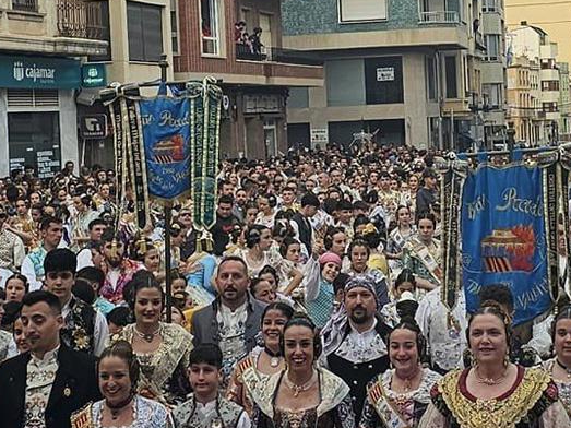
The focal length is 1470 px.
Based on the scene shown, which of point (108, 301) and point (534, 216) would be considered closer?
point (534, 216)

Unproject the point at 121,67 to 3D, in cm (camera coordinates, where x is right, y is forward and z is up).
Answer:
(-358, 3235, 323)

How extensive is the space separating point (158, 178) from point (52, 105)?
18.5 meters

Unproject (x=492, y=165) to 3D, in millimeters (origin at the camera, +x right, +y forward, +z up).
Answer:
(1413, 9988, 332)

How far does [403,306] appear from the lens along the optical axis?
30.7 ft

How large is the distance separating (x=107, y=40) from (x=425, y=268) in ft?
66.1

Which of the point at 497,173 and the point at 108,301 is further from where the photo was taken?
the point at 108,301

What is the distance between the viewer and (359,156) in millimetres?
37068

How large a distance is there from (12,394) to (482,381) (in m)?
2.33

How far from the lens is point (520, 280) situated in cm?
982

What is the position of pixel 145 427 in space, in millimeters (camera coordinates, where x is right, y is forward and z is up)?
(-603, 6519, -921)

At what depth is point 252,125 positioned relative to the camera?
42.9m

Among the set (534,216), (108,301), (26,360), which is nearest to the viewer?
(26,360)

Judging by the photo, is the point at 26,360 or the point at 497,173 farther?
the point at 497,173

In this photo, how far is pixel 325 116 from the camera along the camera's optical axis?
55.1 metres

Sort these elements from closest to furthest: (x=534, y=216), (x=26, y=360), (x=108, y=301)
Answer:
(x=26, y=360), (x=534, y=216), (x=108, y=301)

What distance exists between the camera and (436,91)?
56.8 meters

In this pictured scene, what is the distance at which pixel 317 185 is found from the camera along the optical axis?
2556cm

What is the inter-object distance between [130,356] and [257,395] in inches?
23.1

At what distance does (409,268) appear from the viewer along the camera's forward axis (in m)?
12.7

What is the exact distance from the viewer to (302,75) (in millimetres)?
44958

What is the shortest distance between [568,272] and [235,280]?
2.34 metres

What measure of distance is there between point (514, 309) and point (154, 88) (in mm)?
5086
